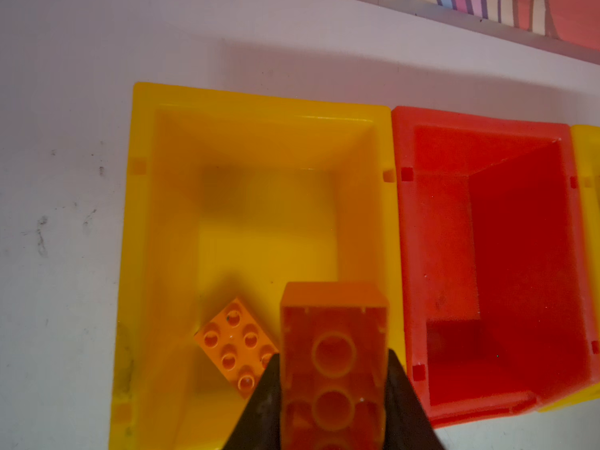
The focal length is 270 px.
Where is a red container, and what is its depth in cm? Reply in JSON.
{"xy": [502, 330], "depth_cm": 20.5}
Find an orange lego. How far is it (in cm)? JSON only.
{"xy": [232, 338], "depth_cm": 16.5}
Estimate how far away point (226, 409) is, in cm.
15.9
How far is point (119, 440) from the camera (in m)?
0.100
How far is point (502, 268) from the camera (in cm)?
20.6
